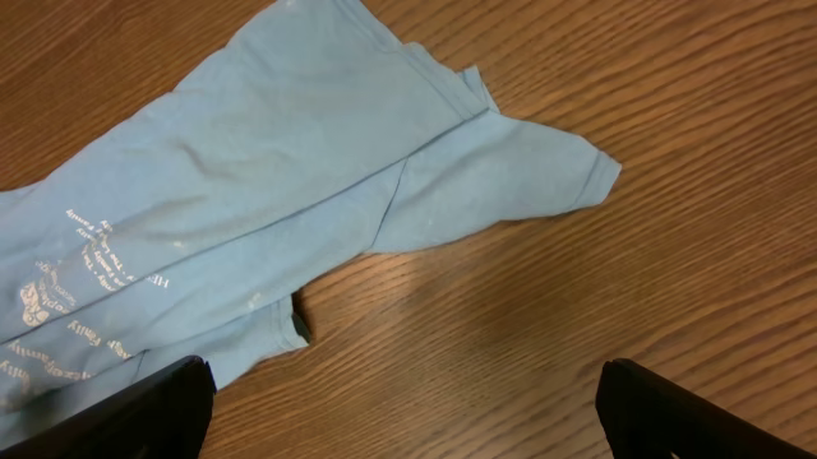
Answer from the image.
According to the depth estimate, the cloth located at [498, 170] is 27.0 cm from the camera.
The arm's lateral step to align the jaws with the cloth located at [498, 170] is 6.0 cm to the right.
